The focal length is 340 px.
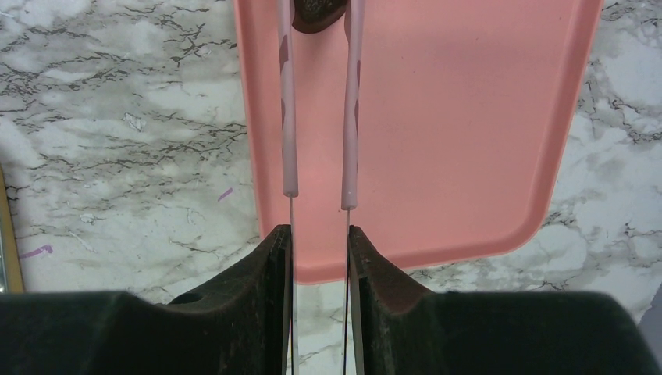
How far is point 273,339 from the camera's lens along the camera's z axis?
0.093 metres

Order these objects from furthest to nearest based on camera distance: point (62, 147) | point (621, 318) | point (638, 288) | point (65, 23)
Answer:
point (638, 288)
point (62, 147)
point (65, 23)
point (621, 318)

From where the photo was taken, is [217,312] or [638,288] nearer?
[217,312]

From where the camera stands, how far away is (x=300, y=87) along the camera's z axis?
199mm

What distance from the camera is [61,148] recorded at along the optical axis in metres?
0.187

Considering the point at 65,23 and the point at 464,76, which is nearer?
the point at 65,23

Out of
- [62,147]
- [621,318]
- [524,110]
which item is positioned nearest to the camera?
[621,318]

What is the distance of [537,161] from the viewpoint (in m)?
0.257

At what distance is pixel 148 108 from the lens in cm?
18.9

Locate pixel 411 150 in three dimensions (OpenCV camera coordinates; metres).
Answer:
(0.054, -0.027, 0.231)

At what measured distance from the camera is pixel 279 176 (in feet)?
0.711

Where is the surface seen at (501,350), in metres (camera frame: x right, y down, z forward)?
(0.015, 0.014, 0.030)

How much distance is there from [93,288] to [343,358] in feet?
0.667

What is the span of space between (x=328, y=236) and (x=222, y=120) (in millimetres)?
106

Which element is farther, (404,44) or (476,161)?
(476,161)

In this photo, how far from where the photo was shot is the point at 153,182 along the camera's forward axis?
205mm

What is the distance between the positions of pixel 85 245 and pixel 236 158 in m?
0.111

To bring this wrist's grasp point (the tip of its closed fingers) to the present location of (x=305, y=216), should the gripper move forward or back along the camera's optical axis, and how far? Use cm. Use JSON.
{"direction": "forward", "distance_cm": 8.4}

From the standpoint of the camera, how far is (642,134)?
274mm

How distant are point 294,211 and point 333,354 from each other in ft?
0.484

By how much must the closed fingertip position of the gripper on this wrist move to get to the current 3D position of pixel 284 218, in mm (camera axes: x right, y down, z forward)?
(-28, 1, 82)

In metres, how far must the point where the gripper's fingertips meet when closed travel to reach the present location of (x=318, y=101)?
0.091

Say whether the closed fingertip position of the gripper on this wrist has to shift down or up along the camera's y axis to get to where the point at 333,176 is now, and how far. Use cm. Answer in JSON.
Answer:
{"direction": "up", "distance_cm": 2.8}

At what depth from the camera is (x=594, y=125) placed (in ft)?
0.853

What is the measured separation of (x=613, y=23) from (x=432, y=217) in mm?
181

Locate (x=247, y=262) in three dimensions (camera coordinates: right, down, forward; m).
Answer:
(-0.025, 0.021, 0.099)

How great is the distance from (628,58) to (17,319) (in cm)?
34.1
